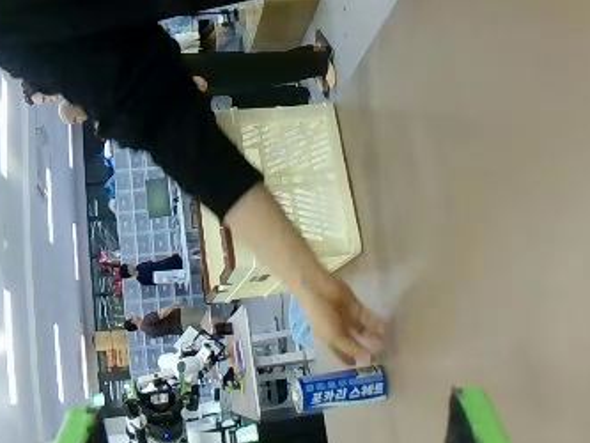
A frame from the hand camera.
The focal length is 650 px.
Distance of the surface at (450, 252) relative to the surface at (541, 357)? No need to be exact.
Roughly 218 mm in a straight line.
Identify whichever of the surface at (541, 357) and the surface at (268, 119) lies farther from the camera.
The surface at (268, 119) lies farther out.
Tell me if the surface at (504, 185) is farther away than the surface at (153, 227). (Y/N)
N
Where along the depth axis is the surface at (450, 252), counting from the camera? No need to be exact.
It's roughly 764 mm from the lens.
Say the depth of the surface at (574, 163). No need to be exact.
Maybe 493 mm.
